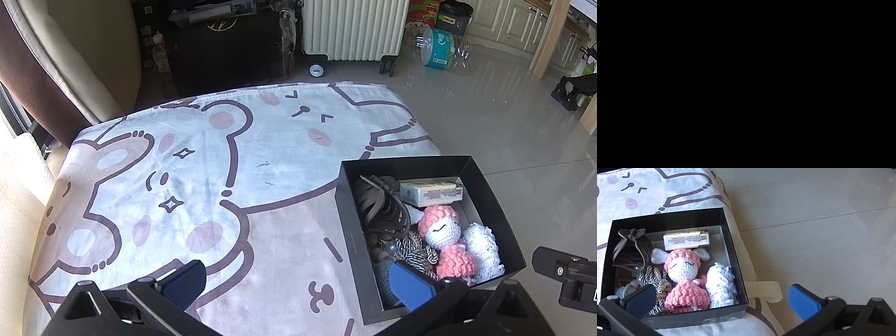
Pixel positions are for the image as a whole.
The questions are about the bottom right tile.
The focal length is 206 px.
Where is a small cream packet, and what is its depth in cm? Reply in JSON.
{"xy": [686, 240], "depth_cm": 33.0}
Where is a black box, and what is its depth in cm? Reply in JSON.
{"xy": [728, 236], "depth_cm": 32.9}
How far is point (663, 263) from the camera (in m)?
0.32
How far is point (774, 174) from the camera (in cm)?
85.8
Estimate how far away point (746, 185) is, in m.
0.79
